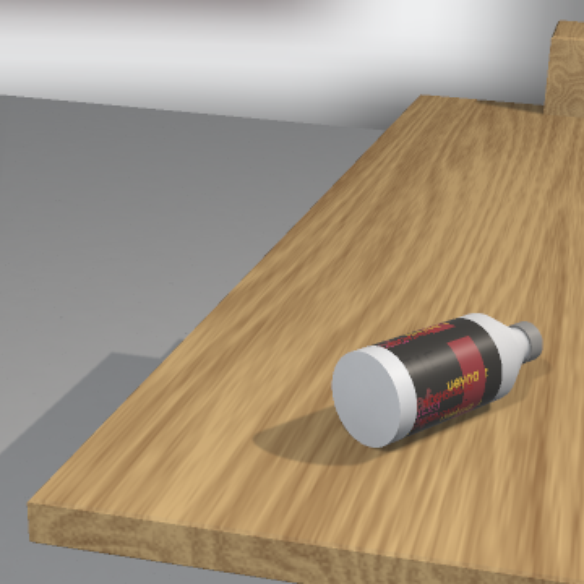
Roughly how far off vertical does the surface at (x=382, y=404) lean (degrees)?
0
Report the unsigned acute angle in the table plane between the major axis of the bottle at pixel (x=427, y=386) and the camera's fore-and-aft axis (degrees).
50
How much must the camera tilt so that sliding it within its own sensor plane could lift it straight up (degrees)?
20
